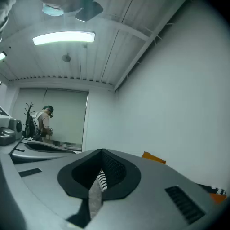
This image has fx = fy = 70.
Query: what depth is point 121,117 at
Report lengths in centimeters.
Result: 190.6 centimeters
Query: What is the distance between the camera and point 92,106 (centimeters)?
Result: 198.6 centimeters
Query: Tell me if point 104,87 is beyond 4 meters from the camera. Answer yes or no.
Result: no
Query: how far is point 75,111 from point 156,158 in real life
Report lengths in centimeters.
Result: 222.9 centimeters
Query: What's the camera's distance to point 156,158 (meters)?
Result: 0.738 meters
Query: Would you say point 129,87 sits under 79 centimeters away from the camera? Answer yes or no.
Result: no
